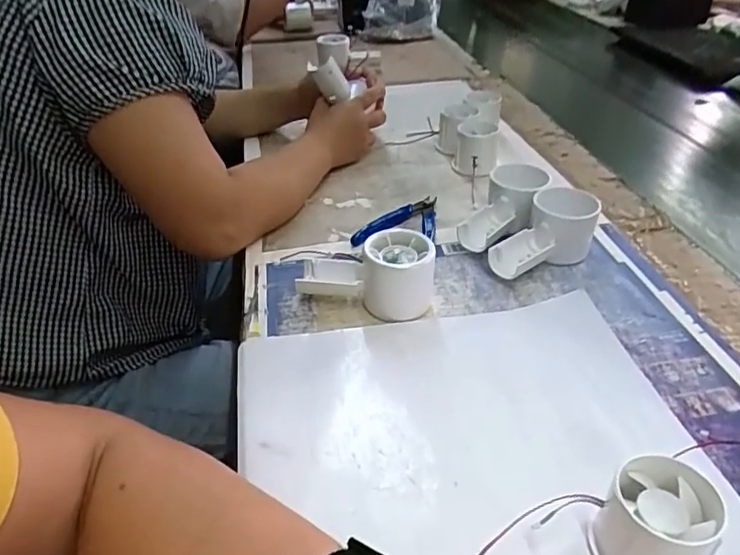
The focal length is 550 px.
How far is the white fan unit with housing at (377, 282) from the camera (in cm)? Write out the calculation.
Edge pixels: (295, 280), (434, 280)
Real span ≈ 11.7 cm
Apparent span = 434 - 295 = 139 px
Distance from the camera = focal length · real span / apparent span = 550 · 11.7 / 139 = 46.3 cm
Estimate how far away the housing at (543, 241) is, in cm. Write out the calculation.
Edge pixels: (586, 191), (512, 279)
Real span ≈ 10.5 cm
Apparent span = √((586 - 512)² + (279 - 191)²) = 115 px
Distance from the camera = focal length · real span / apparent span = 550 · 10.5 / 115 = 50.2 cm
